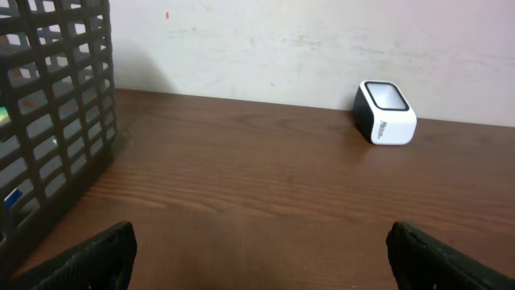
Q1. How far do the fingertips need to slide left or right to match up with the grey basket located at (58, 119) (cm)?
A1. 18.7 cm to the left, more or less.

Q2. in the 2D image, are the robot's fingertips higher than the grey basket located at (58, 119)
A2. No.

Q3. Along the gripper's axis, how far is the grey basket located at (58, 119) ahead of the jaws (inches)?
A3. About 6.2 in, forward only.

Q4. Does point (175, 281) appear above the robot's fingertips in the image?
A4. No.

